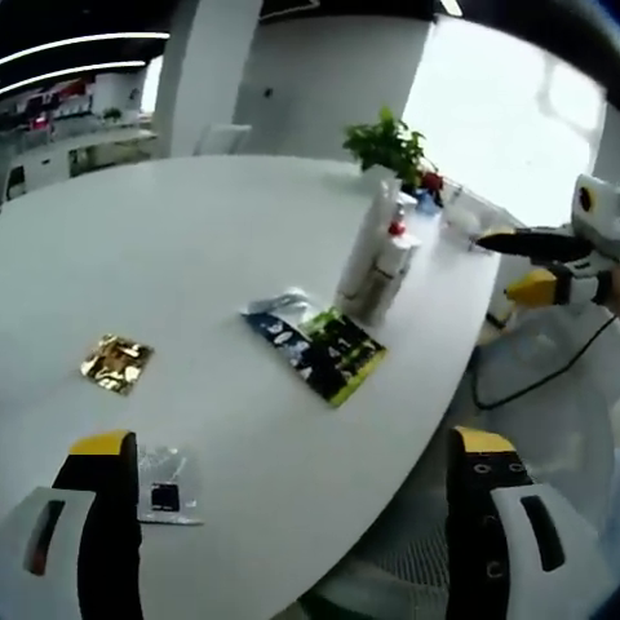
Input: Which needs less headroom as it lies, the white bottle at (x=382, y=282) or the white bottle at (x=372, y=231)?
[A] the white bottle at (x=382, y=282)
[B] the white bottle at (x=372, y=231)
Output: A
